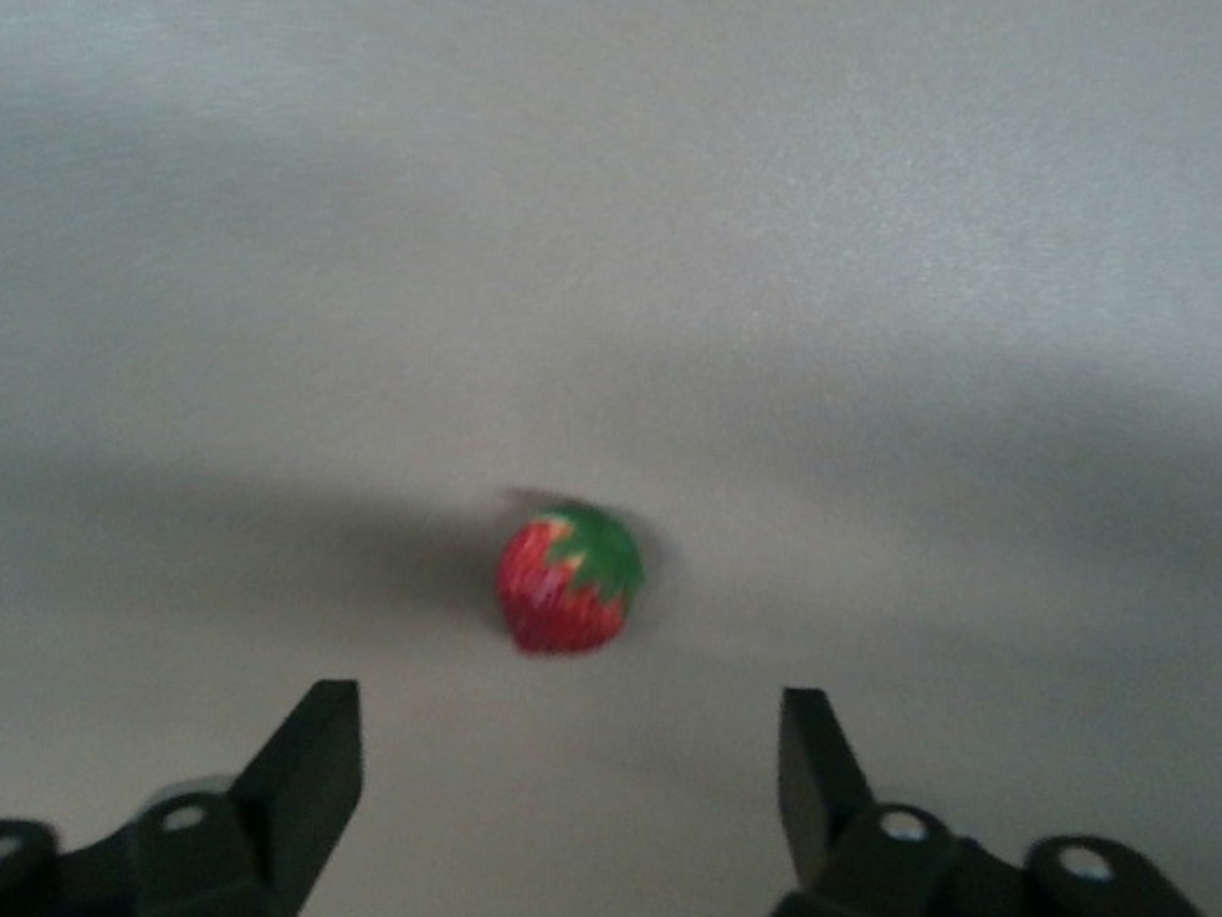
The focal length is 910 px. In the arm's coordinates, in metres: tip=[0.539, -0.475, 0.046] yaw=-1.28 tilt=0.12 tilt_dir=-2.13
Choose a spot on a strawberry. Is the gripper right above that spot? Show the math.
Strawberry: at (569, 576)
Spot straight below the gripper: (566, 670)
Gap right in the picture: about 0.001 m
Gap up in the picture: about 0.024 m
Picture right, in the arm's axes = (cos(yaw), sin(yaw)) = (cos(-1.28), sin(-1.28)) = (0.287, -0.958)
Picture up, in the arm's axes = (-sin(yaw), cos(yaw)) = (0.958, 0.287)
Move = gap right * picture right + gap up * picture up = 0.001 * (0.287, -0.958) + 0.024 * (0.958, 0.287) = (0.023, 0.006) m
Target = tip + move = (0.539, -0.475) + (0.023, 0.006) = (0.562, -0.469) m
Length of the move = sqrt(0.023^2 + 0.006^2) = 0.024 m
Lined up (within 0.02 m)? 0.024 >= 0.02, so no
